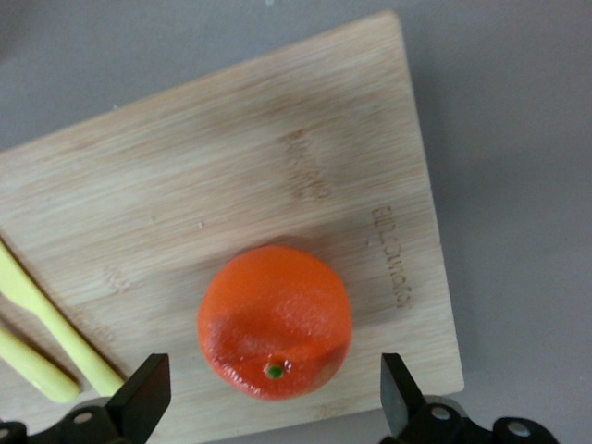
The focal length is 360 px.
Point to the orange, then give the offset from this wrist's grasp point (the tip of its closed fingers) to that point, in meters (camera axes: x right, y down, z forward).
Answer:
(275, 321), offset (0.000, -0.022, -0.012)

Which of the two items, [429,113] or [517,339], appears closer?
[429,113]

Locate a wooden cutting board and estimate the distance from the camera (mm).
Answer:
[230, 166], 173 mm

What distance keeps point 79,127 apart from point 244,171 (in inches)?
3.14

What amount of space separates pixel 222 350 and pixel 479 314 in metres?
0.166

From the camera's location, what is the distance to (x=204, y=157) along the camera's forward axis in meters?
0.171

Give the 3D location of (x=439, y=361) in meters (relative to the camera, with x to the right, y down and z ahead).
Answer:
(0.091, 0.088, 0.231)

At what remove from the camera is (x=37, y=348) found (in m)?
0.227

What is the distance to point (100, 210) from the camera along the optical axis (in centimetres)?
18.4

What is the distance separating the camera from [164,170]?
0.572 feet

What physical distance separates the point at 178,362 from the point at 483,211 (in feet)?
0.685

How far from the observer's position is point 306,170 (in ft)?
0.570

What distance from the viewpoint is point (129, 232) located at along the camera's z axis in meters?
0.190

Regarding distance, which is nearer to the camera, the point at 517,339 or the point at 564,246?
the point at 564,246

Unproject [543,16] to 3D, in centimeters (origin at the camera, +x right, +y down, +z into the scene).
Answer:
(10.7, -9.2, 15.6)

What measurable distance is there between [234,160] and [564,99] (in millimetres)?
161

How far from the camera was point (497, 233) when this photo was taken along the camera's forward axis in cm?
20.3

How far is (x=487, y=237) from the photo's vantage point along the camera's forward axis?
20.4 centimetres

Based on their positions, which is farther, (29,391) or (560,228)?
(29,391)
